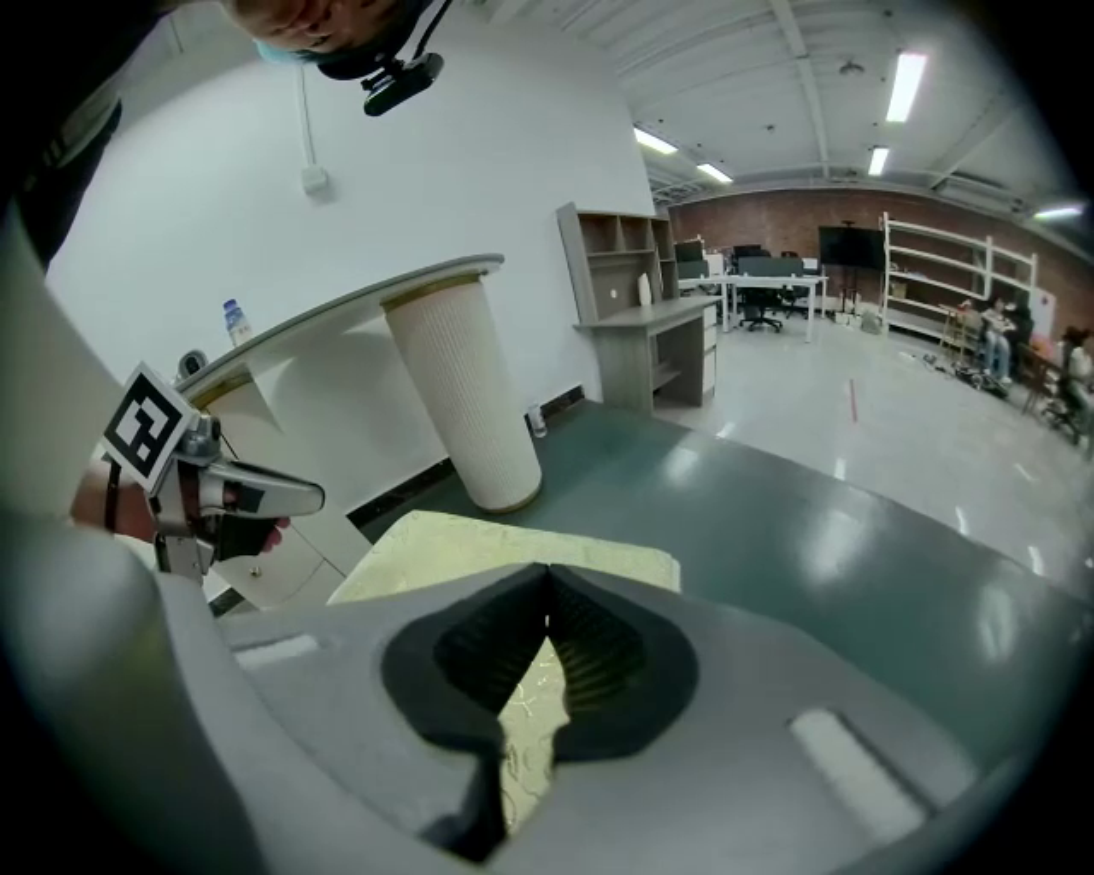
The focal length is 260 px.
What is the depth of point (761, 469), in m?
0.728
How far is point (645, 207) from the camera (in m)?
1.368
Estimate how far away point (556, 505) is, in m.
0.851
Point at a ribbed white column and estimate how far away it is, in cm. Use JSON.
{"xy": [447, 339], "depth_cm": 57.5}
